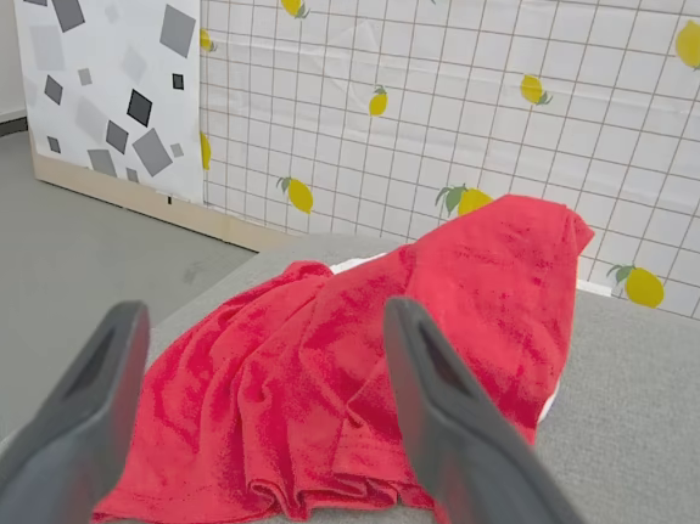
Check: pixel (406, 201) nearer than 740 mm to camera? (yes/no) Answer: No.
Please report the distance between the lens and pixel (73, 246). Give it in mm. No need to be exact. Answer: Estimated at 1233 mm.
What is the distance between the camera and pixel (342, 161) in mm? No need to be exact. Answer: It's roughly 1092 mm from the lens.
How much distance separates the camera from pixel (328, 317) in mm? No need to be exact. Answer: About 313 mm.
